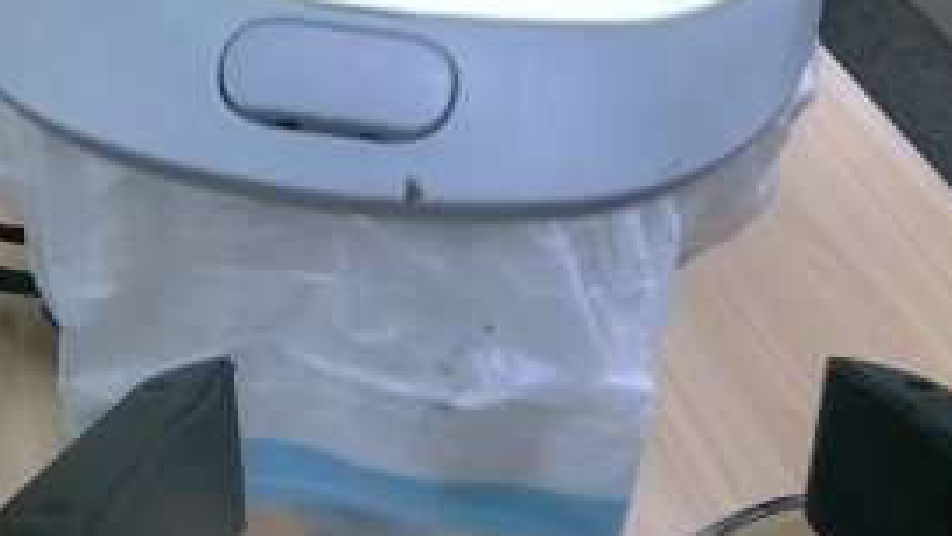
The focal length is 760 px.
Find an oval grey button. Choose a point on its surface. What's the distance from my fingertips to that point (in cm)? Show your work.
Where the fingertips would meet: at (516, 411), depth ≈ 11.2 cm
Oval grey button: at (316, 78), depth ≈ 13.4 cm
Ahead = object depth - fingertip depth = 13.4 - 11.2 = 2.2 cm
Right of the fingertips ≈ -3.4 cm
Down from the fingertips ≈ -5.7 cm
Distance = √(ahead² + right² + down²) = √(2.2² + (-3.4)² + (-5.7)²) = 7.0 cm
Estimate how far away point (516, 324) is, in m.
0.150
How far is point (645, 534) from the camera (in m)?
0.354
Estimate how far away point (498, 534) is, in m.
0.177
